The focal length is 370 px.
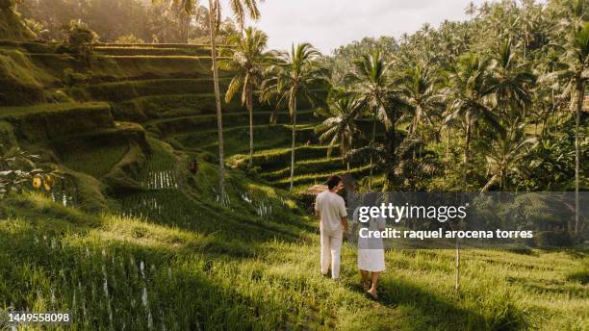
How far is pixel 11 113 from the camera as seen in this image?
18984mm

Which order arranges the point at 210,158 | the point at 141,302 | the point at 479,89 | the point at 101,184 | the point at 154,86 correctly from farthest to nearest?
1. the point at 154,86
2. the point at 210,158
3. the point at 479,89
4. the point at 101,184
5. the point at 141,302

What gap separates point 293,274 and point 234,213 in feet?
39.3

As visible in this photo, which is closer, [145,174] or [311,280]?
[311,280]

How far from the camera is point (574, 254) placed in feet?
76.5

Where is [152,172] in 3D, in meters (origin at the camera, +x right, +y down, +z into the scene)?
(-8.69, 0.44, 22.56)

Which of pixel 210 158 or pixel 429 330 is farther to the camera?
pixel 210 158

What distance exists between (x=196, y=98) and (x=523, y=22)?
68.7 metres

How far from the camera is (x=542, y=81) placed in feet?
84.7

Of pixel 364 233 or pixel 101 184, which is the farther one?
pixel 101 184

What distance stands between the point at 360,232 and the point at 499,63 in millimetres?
31523

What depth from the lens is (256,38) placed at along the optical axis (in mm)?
29250

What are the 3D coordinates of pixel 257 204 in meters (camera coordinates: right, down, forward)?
(-2.38, 2.50, 23.66)

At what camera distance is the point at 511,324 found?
227 inches

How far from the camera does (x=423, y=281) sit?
7.07m

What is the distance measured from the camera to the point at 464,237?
26.9 metres

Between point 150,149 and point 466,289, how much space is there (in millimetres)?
24346

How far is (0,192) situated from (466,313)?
6.42 meters

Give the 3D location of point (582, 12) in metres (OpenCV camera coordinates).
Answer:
(47.52, -25.15, 60.78)

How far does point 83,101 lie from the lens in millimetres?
31766

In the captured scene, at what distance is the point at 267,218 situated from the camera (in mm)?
20469

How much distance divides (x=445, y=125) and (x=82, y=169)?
770 inches

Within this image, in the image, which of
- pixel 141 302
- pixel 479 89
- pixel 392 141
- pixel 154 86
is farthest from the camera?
pixel 154 86
